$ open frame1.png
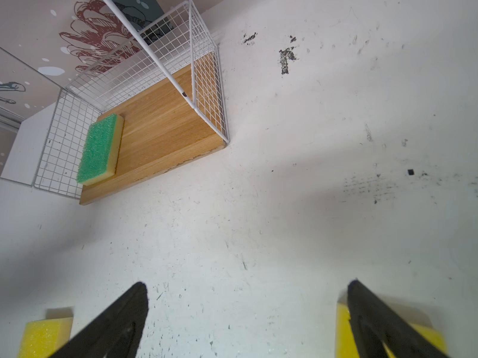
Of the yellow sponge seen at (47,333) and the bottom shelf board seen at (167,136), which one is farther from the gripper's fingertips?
yellow sponge

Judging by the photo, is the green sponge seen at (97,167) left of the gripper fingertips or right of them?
left

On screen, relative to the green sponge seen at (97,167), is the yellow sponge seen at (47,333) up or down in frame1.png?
down

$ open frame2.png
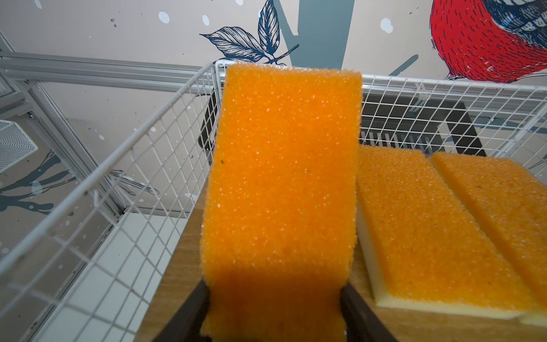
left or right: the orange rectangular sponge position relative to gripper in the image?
right

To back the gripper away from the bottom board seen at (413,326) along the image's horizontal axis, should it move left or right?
left

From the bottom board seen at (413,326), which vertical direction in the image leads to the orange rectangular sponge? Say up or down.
up

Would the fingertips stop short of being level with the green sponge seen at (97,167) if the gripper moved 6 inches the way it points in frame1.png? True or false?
true

